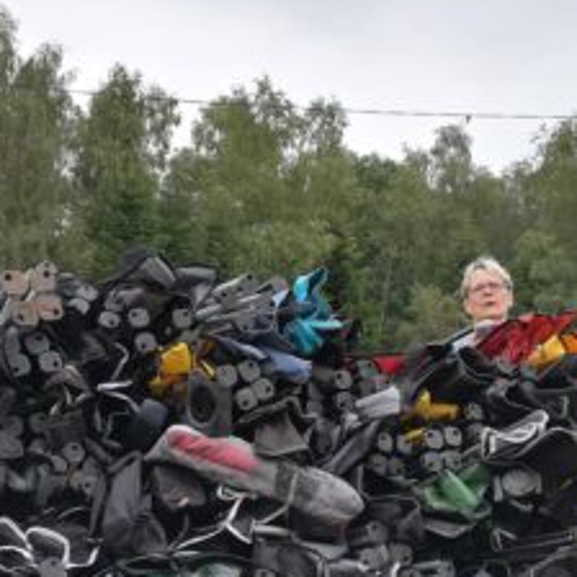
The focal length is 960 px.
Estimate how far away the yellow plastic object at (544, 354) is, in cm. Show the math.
Edge pixels: (524, 366), (561, 340)
Actual size ≈ 18.5 cm
Size in the image = √((561 - 524)² + (366 - 340)²) = 45 px
Depth = focal length · actual size / size in the image = 960 · 18.5 / 45 = 394.7 cm
